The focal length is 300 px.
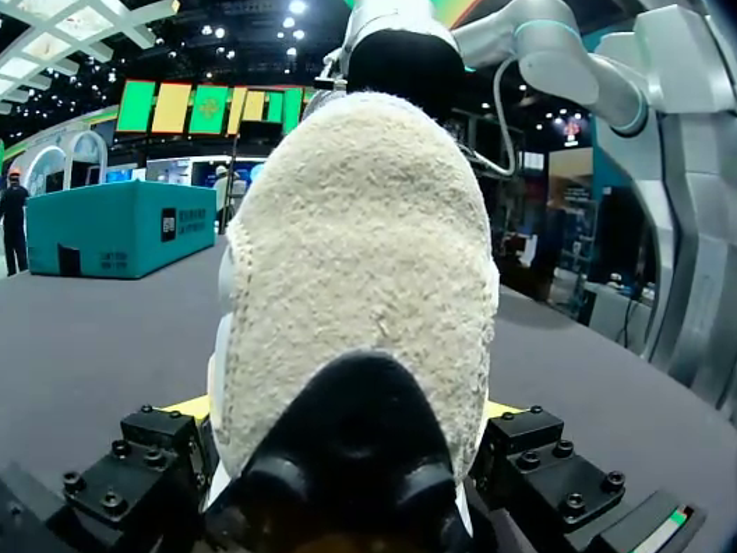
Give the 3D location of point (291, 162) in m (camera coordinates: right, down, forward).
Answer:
(-0.017, -0.026, 0.061)

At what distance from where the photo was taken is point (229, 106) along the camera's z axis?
4383 millimetres

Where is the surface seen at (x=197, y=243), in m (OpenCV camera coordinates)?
(-0.355, -0.072, 0.541)

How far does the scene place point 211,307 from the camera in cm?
26.2

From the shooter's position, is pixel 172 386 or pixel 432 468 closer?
pixel 432 468

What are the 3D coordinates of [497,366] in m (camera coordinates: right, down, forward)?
(0.101, 0.068, 0.206)

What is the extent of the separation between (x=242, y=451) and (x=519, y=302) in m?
0.46

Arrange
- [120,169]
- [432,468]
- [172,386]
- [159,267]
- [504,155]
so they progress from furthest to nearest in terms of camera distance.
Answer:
[120,169] → [504,155] → [159,267] → [172,386] → [432,468]

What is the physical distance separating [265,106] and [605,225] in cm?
298.1

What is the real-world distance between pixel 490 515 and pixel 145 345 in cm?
23.3

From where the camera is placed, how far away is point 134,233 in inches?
12.08

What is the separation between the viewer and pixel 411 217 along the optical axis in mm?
61

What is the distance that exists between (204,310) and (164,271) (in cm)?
20.0

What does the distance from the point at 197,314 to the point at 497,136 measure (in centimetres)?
287.8

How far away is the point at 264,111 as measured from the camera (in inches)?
96.27

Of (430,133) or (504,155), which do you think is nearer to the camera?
(430,133)

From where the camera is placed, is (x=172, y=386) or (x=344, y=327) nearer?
(x=344, y=327)

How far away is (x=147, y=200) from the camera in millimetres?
324

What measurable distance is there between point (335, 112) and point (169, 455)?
0.09 metres

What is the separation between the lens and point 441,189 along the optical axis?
0.06 metres

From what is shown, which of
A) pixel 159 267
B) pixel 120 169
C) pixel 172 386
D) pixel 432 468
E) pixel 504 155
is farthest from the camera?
pixel 120 169

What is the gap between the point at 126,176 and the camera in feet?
13.48

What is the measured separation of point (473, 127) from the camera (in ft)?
7.36
